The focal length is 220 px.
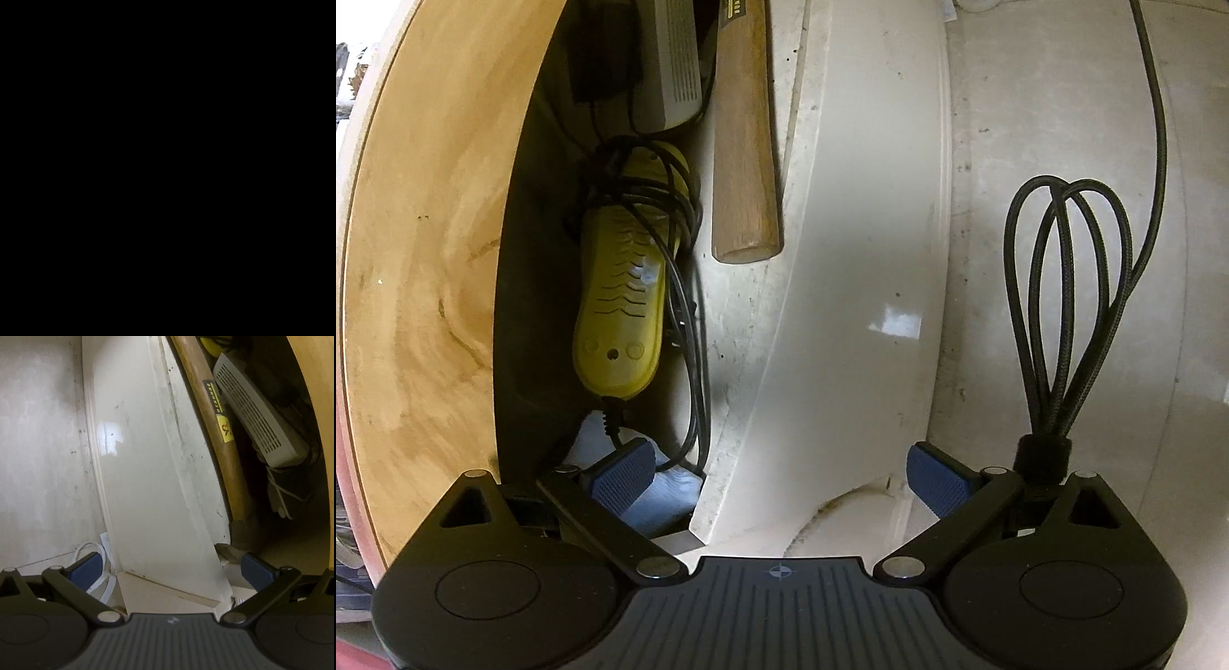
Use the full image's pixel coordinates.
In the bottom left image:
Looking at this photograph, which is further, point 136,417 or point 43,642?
point 136,417

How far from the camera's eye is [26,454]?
9.34 inches

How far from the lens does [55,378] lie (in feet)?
0.847

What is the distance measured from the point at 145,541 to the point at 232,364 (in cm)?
20.4

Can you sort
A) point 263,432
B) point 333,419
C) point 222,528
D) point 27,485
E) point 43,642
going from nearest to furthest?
1. point 43,642
2. point 333,419
3. point 263,432
4. point 222,528
5. point 27,485

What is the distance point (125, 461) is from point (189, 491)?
78 mm

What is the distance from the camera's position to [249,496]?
0.199 m

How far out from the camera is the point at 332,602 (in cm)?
5.1

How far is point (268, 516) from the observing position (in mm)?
227

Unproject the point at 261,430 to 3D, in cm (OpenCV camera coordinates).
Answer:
(8.7, -6.7, 17.7)

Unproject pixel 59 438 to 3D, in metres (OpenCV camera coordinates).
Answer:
(-0.153, -0.092, 0.268)

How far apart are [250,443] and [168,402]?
98 mm

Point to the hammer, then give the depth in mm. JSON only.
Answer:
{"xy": [216, 423], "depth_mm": 174}

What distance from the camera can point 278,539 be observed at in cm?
22.0

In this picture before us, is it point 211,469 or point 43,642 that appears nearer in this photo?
point 43,642

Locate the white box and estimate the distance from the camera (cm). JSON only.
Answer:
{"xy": [256, 414], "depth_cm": 17.7}

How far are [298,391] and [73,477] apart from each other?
303 mm

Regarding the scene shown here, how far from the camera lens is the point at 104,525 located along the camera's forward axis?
0.307m

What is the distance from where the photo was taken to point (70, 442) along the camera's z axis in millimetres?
280
